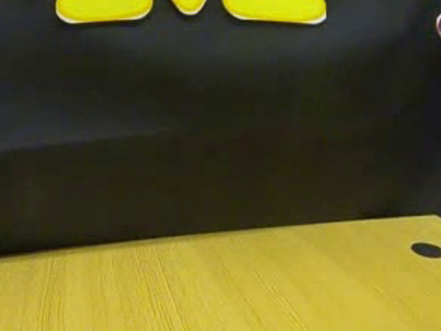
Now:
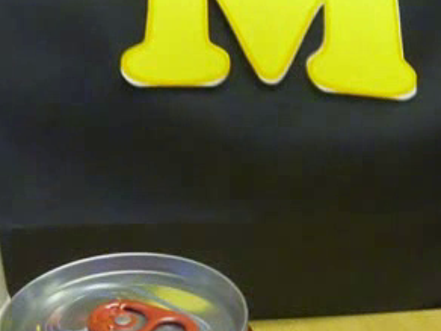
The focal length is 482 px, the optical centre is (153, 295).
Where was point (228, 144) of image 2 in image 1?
[156, 69]
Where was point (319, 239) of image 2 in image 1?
[249, 152]
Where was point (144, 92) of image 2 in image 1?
[77, 29]
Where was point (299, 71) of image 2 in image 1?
[216, 4]
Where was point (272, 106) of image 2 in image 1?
[194, 35]
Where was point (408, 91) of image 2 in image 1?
[318, 16]
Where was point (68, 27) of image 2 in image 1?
out of view
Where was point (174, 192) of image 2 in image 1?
[110, 115]
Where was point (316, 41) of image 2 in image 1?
out of view
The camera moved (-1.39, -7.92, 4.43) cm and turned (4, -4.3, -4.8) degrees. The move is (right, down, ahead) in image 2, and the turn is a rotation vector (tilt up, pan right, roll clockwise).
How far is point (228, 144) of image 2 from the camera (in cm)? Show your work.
Same point in image 1: (156, 69)
Lens distortion: too large to triangulate
Estimated depth ≈ 47.5 cm
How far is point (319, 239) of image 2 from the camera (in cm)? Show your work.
Same point in image 1: (249, 152)
Lens distortion: too large to triangulate
Estimated depth ≈ 55.0 cm
